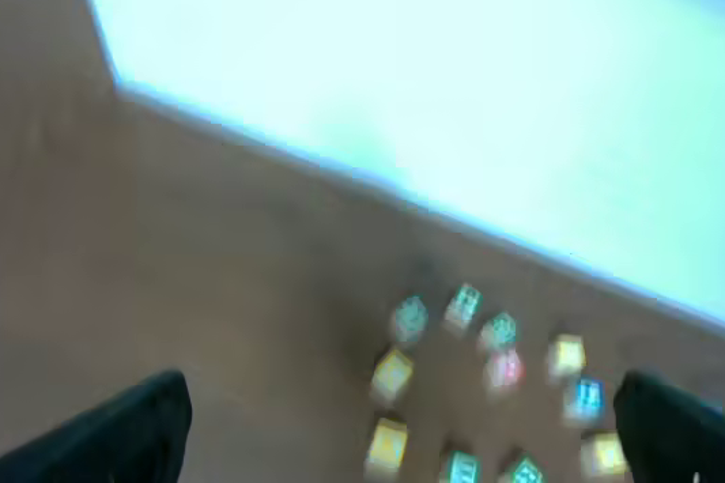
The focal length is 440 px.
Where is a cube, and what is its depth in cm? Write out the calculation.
Pixel: (393, 369)
Edge pixels: (379, 400), (402, 354)
Apparent span = √((402 − 379)² + (400 − 354)²) = 51 px
Real span ≈ 5.6 cm
Distance from the camera = focal length × real span / apparent span = 440 × 5.6 / 51 = 48.3 cm
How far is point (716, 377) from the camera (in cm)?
58.5
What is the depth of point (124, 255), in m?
0.499
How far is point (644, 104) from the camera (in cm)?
44.8
